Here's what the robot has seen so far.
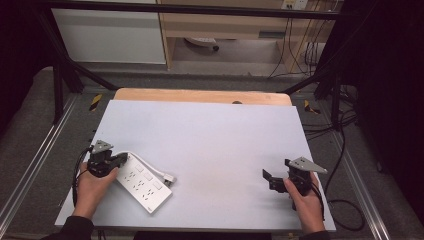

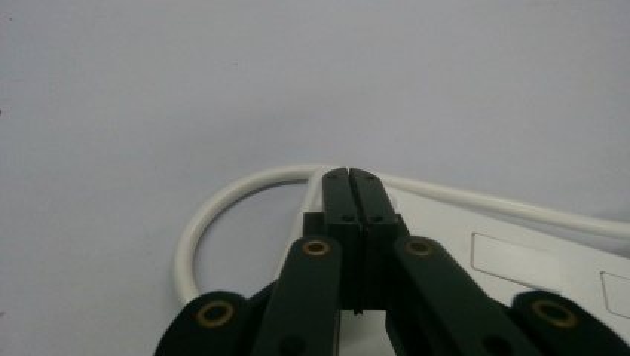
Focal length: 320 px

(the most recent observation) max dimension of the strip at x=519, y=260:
3cm.
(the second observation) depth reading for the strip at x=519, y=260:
11cm.
